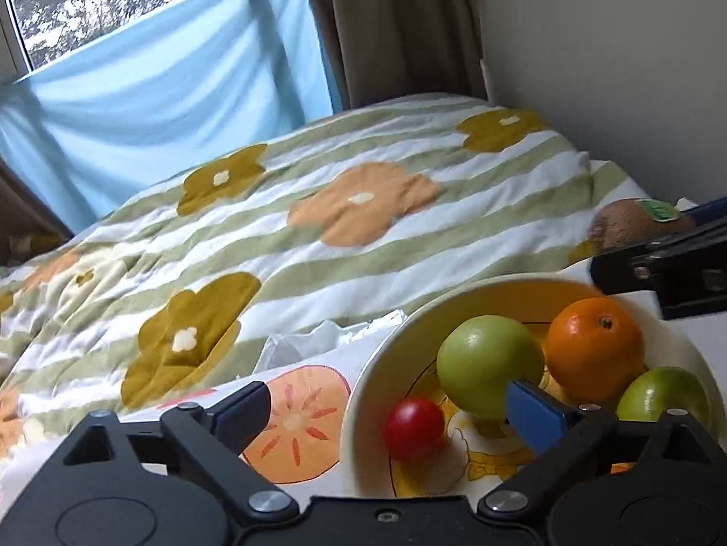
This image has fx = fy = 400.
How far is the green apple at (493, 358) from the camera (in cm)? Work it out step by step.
Physical size ≈ 5.2 cm
Opposite edges: (453, 402), (524, 326)
Apparent size = √((524 − 453)² + (402 − 326)²) = 104 px
Distance from the camera = focal length × physical size / apparent size = 400 × 5.2 / 104 = 20.0 cm
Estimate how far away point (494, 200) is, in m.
0.675
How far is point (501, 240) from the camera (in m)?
0.586
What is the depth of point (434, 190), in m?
0.736
